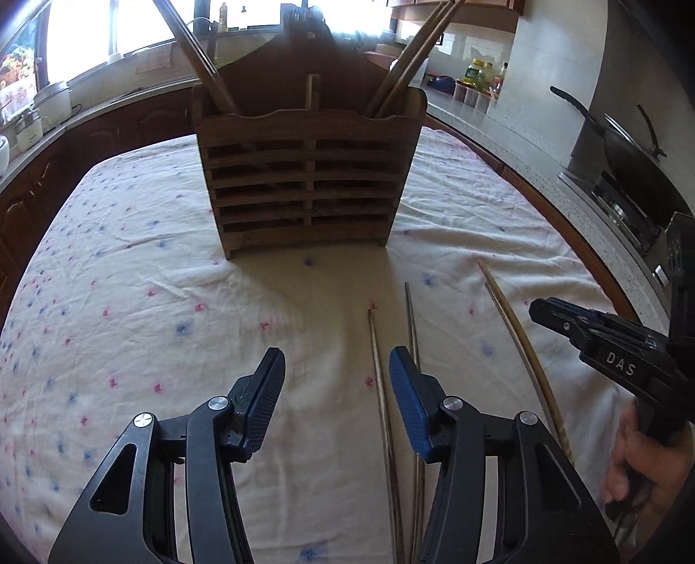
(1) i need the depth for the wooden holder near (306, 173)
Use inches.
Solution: 6.6 inches or so.
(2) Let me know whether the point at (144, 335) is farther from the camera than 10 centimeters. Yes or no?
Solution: yes
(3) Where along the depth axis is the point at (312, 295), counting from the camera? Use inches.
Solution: Roughly 7.6 inches from the viewpoint.
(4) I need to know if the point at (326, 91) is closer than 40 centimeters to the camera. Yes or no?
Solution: yes
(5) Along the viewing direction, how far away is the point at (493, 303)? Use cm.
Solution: Somewhere near 20.5 centimeters.
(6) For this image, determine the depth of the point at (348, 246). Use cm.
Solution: 23.0 centimeters, roughly.
